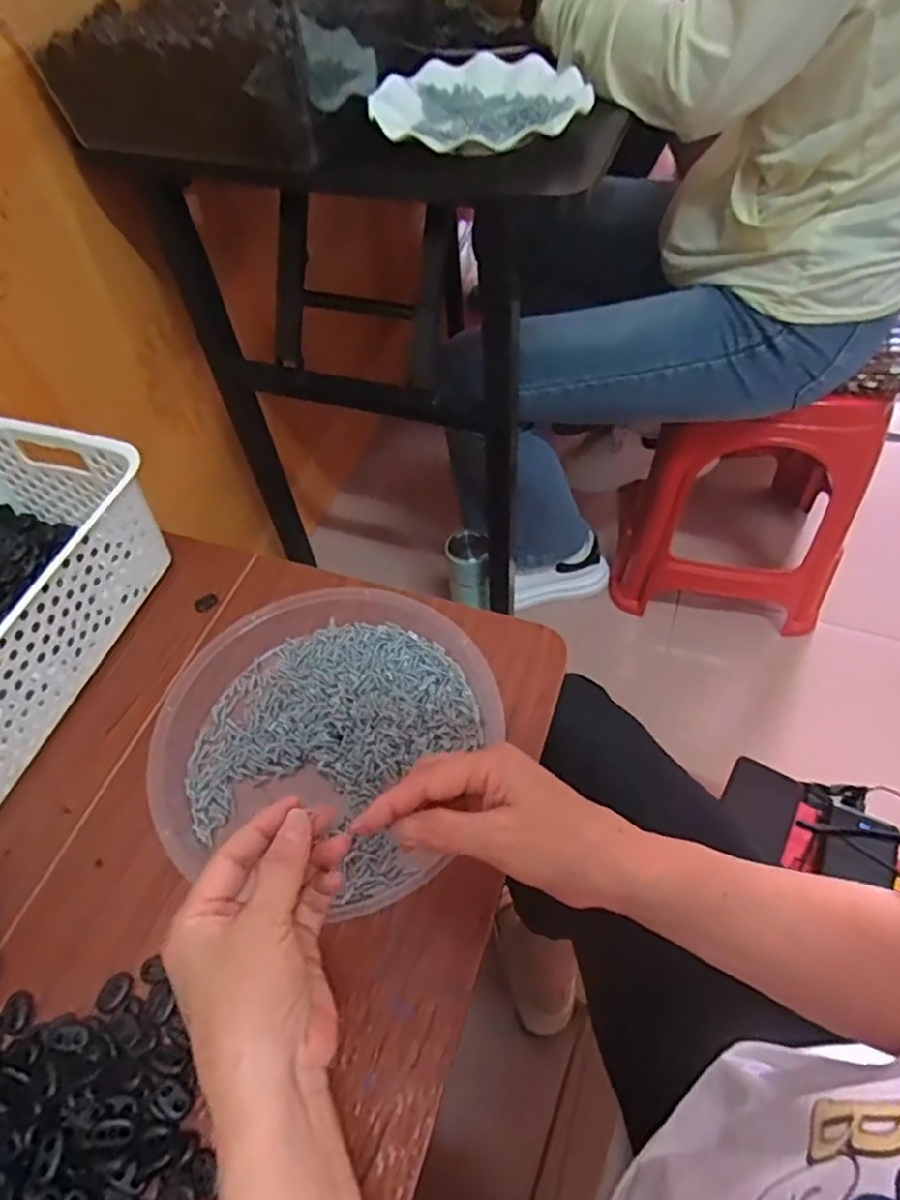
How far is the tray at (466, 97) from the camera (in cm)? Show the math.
Endpoints: (367, 103), (594, 103)
Physical size ≈ 19.6 cm
Size in the image = 594 - 367 = 227 px
Focal length ≈ 680 px
Distance from the camera = focal length × physical size / size in the image = 680 × 19.6 / 227 = 58.7 cm
